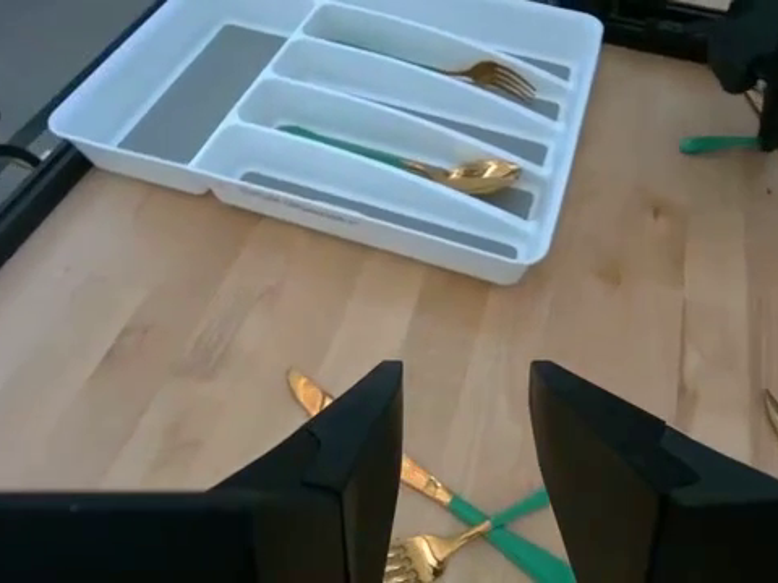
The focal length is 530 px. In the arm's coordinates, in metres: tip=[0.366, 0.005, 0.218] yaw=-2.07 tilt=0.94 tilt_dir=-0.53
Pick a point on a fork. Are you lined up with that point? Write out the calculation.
Fork: at (417, 556)
Where the gripper would land if it went straight down: (424, 549)
Offset right in the picture ≈ -0.004 m
Offset up in the picture ≈ -0.002 m
Picture right, in the arm's axes = (cos(yaw), sin(yaw)) = (cos(-2.07), sin(-2.07)) = (-0.479, -0.878)
Picture up, in the arm's axes = (-sin(yaw), cos(yaw)) = (0.878, -0.479)
Move = offset right * picture right + offset up * picture up = -0.004 * (-0.479, -0.878) + (-0.002) * (0.878, -0.479) = (0.000, 0.004) m
New position = tip + move = (0.366, 0.005) + (0.000, 0.004) = (0.366, 0.009) m
Distance to move = sqrt(0.000^2 + 0.004^2) = 0.004 m
Lined up (within 0.02 m)? 0.004 < 0.02, so yes
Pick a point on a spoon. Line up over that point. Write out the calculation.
Spoon: at (478, 177)
Where the gripper would land if it went straight down: (424, 549)
Offset right in the picture ≈ 0.040 m
Offset up in the picture ≈ 0.261 m
Picture right, in the arm's axes = (cos(yaw), sin(yaw)) = (cos(-2.07), sin(-2.07)) = (-0.479, -0.878)
Picture up, in the arm's axes = (-sin(yaw), cos(yaw)) = (0.878, -0.479)
Move = offset right * picture right + offset up * picture up = 0.040 * (-0.479, -0.878) + 0.261 * (0.878, -0.479) = (0.210, -0.160) m
New position = tip + move = (0.366, 0.005) + (0.210, -0.160) = (0.576, -0.155) m
Distance to move = sqrt(0.210^2 + (-0.160)^2) = 0.264 m
Lined up to begin with (within 0.02 m)? 0.264 >= 0.02, so no
